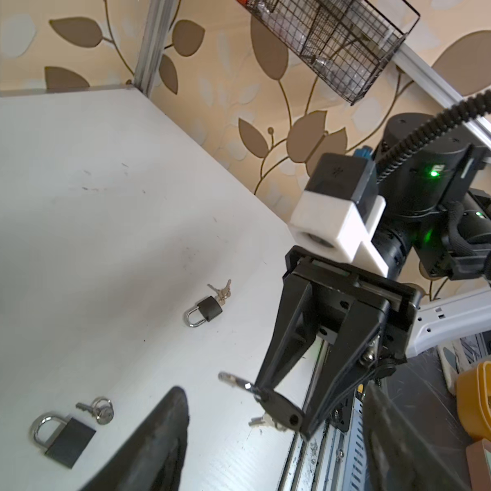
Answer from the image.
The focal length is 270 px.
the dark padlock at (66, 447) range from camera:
264 mm.
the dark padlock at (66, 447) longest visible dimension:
53 mm.
